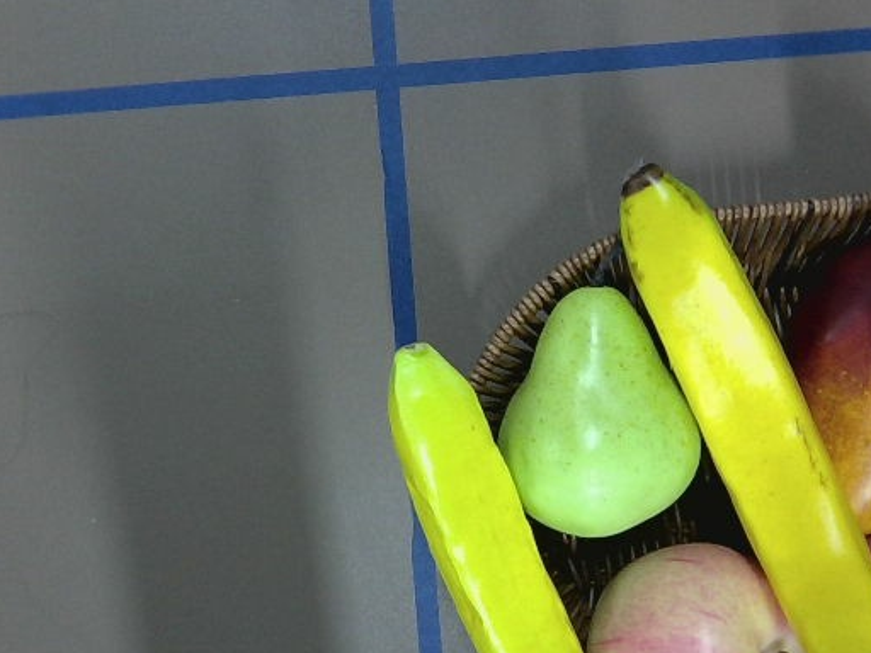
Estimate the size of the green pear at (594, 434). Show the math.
Real size ≈ 7.8 cm
Endpoints: (542, 329), (639, 522)
Apparent size = √((639 - 542)² + (522 - 329)²) = 216 px
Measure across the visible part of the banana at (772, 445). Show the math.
Real size ≈ 3.7 cm
Endpoints: (717, 470), (815, 427)
Apparent size = √((815 - 717)² + (470 - 427)²) = 107 px
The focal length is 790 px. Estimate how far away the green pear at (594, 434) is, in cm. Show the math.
Distance from the camera = focal length · real size / apparent size = 790 · 7.8 / 216 = 28.5 cm
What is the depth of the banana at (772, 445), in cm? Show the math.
Distance from the camera = focal length · real size / apparent size = 790 · 3.7 / 107 = 27.3 cm
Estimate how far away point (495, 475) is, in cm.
27.5
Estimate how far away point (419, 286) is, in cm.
34.5
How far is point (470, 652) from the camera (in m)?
0.35
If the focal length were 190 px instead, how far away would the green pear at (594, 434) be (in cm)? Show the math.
Distance from the camera = focal length · real size / apparent size = 190 · 7.8 / 216 = 6.9 cm
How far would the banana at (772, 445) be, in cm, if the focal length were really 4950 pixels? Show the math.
Distance from the camera = focal length · real size / apparent size = 4950 · 3.7 / 107 = 171.2 cm
